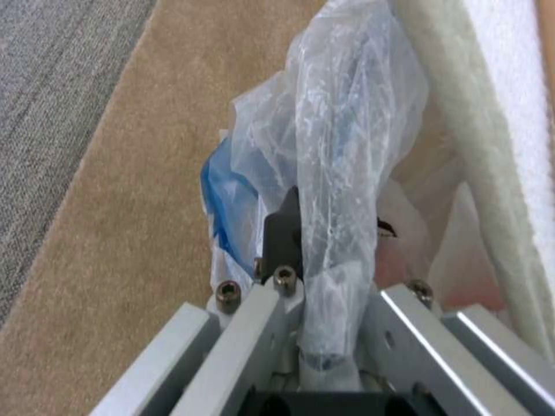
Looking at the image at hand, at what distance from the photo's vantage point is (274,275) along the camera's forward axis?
101 mm

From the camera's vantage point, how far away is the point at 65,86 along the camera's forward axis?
0.46 metres

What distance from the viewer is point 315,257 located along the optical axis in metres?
0.10

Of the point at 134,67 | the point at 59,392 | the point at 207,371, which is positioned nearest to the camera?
the point at 207,371

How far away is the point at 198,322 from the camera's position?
8.1cm

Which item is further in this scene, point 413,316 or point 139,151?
point 139,151

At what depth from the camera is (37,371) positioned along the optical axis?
0.32m

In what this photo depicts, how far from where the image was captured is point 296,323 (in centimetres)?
9.8

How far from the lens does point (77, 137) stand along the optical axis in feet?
1.41

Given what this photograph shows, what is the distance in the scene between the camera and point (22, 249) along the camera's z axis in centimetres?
36.0

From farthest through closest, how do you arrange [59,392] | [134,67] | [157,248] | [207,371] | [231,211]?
1. [134,67]
2. [157,248]
3. [59,392]
4. [231,211]
5. [207,371]

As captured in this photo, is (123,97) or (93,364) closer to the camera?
(93,364)

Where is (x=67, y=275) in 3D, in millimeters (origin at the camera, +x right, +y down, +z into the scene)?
(-272, 64, 362)

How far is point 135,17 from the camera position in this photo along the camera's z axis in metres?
0.54

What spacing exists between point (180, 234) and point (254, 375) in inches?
14.52

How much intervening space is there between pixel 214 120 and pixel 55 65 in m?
0.27

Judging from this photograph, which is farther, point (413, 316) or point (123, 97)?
point (123, 97)

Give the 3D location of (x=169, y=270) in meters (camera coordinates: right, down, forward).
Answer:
(-0.151, 0.063, 0.396)

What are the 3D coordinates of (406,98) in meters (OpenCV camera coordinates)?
(0.051, -0.034, 0.112)

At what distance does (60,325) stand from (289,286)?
374 millimetres

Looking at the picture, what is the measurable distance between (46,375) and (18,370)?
0.03 metres

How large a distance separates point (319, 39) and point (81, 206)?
0.41 m

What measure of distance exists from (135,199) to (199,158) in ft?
0.35
